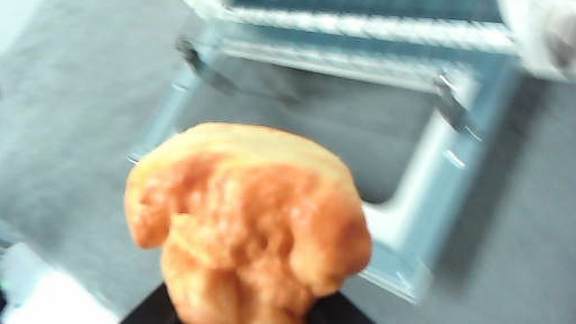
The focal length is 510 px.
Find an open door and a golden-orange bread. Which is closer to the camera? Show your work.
Open door: pixel (404, 219), depth ≈ 31.3 cm
Golden-orange bread: pixel (251, 230), depth ≈ 8.4 cm
Compare the depths: 8.4 < 31.3
Closer: golden-orange bread
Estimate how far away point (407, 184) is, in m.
0.324
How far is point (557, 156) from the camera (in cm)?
31.7
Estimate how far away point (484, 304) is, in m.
0.302
